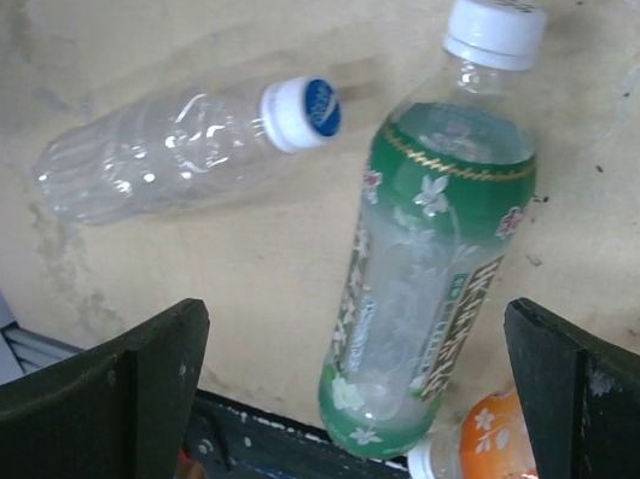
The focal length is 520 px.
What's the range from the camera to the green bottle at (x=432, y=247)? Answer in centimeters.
18.5 cm
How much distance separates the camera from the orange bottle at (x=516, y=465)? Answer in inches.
8.6 in
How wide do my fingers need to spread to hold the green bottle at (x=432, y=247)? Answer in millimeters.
58 mm
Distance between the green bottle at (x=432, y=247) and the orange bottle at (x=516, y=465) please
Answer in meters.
0.105 m
